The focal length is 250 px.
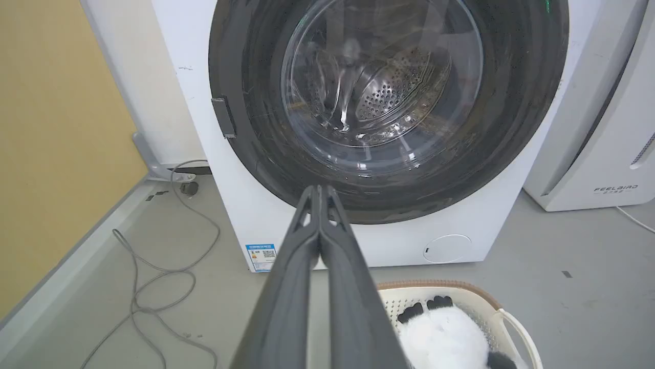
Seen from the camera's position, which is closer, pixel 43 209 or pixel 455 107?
pixel 455 107

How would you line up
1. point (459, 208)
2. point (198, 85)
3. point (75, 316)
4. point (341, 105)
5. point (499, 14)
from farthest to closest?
point (75, 316) → point (459, 208) → point (341, 105) → point (198, 85) → point (499, 14)

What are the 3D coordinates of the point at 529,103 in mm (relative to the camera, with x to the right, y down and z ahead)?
(297, -107, 347)

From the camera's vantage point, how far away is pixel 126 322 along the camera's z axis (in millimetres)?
602

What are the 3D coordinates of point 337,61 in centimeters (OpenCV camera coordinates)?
(2.2, -18.2, 39.2)

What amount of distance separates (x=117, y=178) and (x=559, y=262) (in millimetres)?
1403

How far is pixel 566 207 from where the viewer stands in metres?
0.751

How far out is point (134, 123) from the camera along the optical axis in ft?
3.075

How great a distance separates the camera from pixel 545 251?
66.8cm

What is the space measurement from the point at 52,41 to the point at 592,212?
1687mm

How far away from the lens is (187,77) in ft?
1.202

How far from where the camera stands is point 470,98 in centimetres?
39.1

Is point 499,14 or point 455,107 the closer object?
point 499,14

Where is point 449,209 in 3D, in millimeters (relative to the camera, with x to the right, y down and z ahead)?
(263, 68, 520)

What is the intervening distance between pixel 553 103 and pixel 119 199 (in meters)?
1.226

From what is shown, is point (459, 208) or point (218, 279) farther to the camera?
point (218, 279)

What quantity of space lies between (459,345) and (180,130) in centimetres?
108.8

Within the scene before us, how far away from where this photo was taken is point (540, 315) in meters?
0.535

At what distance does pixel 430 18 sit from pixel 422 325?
49.6 centimetres

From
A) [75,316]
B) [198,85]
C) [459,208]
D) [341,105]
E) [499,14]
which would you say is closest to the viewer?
[499,14]

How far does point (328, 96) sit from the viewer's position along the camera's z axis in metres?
0.427

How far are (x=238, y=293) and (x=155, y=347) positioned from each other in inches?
8.16

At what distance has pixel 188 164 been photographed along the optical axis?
1.069m
